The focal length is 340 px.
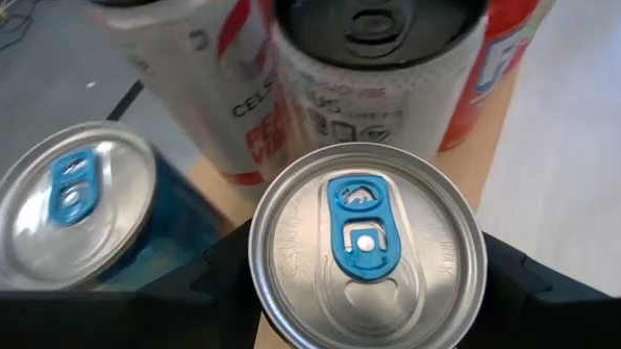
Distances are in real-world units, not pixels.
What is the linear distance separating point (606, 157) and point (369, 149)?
416mm

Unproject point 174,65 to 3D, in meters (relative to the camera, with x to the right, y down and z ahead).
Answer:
(-0.047, -0.038, 0.116)

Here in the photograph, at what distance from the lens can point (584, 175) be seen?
36.3cm

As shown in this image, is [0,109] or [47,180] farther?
[0,109]

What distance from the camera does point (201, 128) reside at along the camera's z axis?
0.153 metres

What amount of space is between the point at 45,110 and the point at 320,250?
2.194m

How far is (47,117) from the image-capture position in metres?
1.708

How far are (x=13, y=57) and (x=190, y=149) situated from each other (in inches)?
58.76

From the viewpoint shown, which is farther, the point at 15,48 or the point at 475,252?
the point at 15,48

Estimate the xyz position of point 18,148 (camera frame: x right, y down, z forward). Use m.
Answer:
(-1.459, -0.130, 1.641)

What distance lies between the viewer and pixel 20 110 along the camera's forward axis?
1.762 m

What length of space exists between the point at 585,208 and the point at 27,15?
3.008m

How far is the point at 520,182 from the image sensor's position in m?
0.369

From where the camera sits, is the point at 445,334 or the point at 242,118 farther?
the point at 242,118

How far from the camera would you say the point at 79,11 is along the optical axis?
208.4cm

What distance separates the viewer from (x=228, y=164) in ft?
0.610

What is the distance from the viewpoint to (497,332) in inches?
2.59

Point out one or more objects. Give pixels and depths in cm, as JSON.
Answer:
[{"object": "blue-tabbed can", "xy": [367, 249], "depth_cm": 7.4}]
